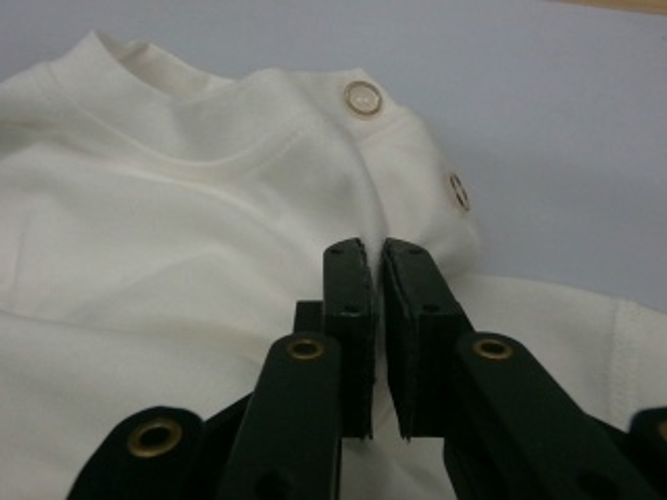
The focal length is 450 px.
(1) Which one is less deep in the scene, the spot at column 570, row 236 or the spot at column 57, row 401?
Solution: spot at column 57, row 401
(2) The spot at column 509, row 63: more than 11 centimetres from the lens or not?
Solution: Yes
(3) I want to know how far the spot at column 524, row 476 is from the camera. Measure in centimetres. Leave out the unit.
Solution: 4.9
